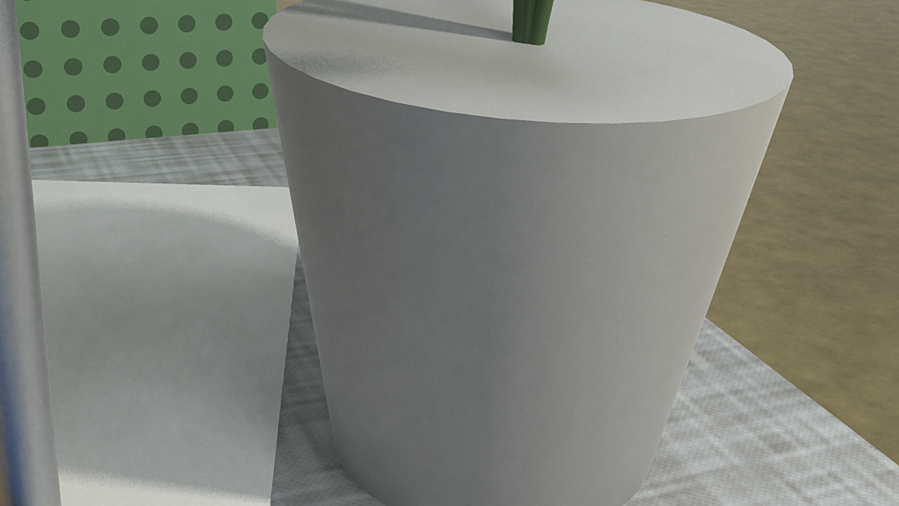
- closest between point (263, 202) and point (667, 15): Point (667, 15)
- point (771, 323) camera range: 223.8 cm
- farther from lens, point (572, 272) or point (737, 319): Point (737, 319)
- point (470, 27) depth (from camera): 27.2 cm
